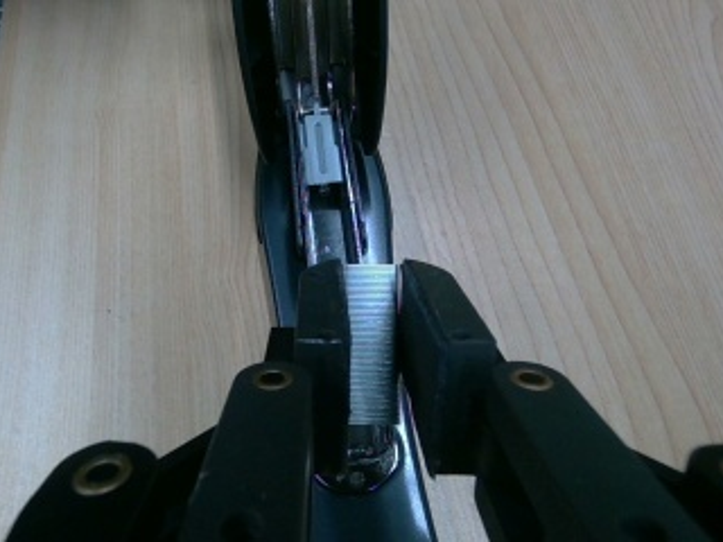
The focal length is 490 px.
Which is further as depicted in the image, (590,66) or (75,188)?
(590,66)

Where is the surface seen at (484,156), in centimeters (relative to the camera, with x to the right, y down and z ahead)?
(5.4, -5.0, 21.9)

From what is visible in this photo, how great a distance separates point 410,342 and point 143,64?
216 mm

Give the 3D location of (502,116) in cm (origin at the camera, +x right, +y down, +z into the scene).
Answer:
(6.4, -7.1, 22.8)

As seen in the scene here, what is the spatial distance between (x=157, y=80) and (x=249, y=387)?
21.3 centimetres

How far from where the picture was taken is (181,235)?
19.7cm

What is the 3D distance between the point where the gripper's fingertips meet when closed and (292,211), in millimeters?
78

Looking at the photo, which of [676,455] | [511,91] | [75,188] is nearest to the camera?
[676,455]

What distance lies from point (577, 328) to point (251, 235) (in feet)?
0.429

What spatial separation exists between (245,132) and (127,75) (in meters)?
0.069

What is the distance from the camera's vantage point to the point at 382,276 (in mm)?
109

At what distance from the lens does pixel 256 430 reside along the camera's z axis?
0.195 ft

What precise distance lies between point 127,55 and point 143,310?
0.137m

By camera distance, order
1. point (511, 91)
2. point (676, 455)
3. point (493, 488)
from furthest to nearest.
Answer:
point (511, 91)
point (676, 455)
point (493, 488)

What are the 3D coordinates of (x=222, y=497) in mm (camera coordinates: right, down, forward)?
(-14, 23, 49)

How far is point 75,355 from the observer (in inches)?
6.90

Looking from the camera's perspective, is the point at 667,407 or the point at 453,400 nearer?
the point at 453,400

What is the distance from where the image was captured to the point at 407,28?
249 millimetres

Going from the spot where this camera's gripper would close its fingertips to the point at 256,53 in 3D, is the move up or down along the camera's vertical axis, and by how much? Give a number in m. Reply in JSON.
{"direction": "up", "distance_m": 0.077}

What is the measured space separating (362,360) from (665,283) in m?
0.154

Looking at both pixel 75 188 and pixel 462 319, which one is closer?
pixel 462 319

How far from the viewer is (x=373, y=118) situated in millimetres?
171

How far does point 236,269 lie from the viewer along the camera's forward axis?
0.631ft

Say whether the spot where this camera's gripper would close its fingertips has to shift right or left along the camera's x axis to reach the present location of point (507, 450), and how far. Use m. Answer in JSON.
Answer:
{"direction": "right", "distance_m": 0.018}

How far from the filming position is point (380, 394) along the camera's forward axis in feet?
0.324

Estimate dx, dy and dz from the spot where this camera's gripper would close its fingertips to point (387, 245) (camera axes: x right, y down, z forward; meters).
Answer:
(0.008, -0.016, 0.071)

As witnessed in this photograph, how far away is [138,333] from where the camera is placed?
0.591 feet
